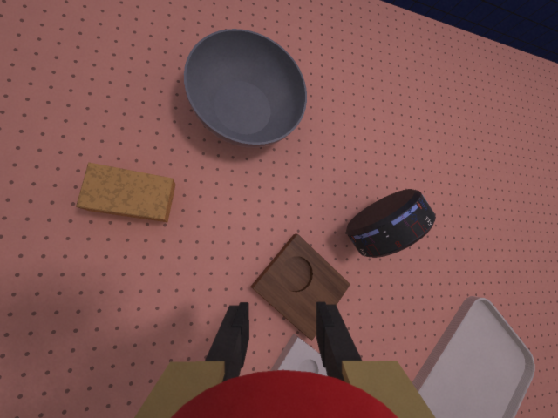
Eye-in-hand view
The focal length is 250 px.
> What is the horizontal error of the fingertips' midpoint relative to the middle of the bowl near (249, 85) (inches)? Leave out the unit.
7.9
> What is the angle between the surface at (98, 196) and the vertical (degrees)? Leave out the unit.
90
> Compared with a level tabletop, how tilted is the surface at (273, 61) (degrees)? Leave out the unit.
64
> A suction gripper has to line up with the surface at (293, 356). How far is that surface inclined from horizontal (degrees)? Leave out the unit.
1
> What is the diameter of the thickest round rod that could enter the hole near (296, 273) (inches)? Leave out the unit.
1.4
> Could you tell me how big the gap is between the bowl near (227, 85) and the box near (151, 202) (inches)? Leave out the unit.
2.2
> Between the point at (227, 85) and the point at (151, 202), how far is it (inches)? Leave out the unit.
6.0
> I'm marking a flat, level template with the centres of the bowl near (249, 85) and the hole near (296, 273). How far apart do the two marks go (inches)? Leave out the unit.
7.5
